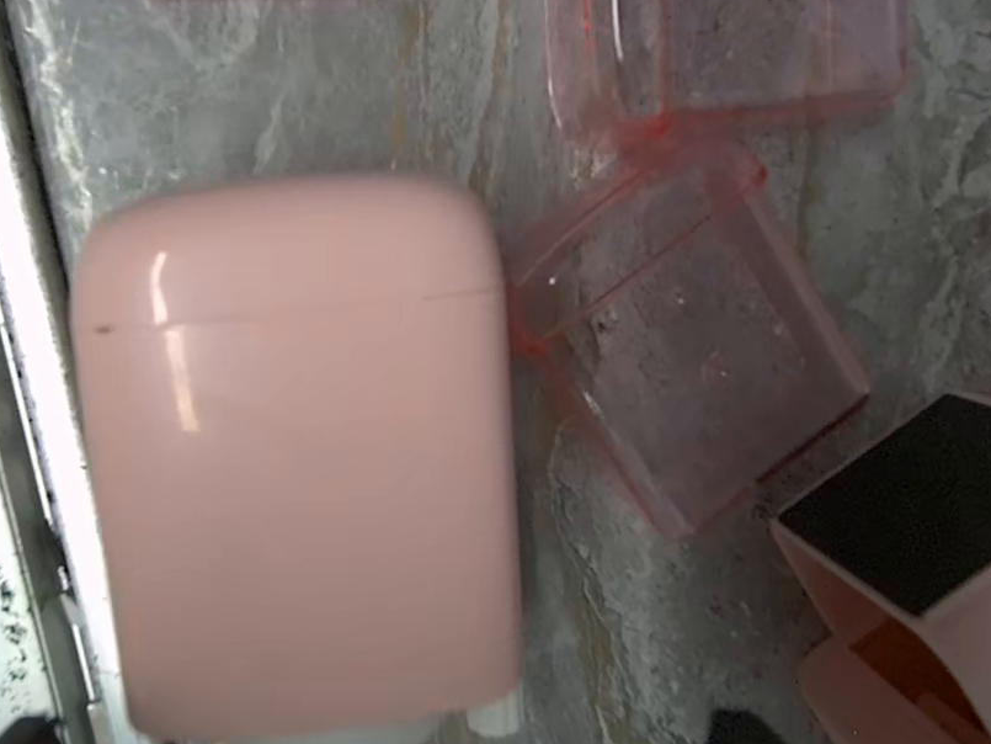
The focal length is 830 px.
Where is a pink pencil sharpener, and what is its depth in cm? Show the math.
Position in the image: (292, 350)
Opposite edges: (97, 501), (514, 472)
Apparent size = sqrt((514 - 97)^2 + (501 - 472)^2) = 418 px
Physical size: about 5.5 cm
Depth = focal length * physical size / apparent size = 830 * 5.5 / 418 = 10.9 cm
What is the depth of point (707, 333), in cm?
15.4
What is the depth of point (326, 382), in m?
0.106
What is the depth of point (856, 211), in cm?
18.1
